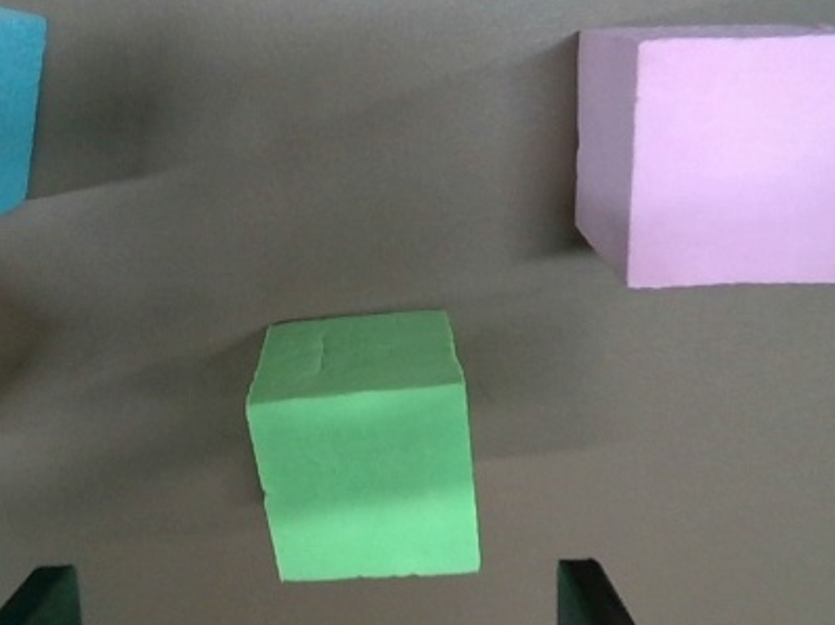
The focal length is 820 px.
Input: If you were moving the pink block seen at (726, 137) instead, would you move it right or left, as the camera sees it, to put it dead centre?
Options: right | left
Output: left
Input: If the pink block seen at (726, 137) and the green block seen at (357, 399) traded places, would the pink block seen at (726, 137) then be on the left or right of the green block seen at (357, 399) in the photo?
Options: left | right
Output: left
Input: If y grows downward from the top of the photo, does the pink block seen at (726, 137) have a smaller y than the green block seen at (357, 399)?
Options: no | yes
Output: yes
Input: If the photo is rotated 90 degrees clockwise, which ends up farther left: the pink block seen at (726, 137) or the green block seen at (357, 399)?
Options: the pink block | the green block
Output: the green block
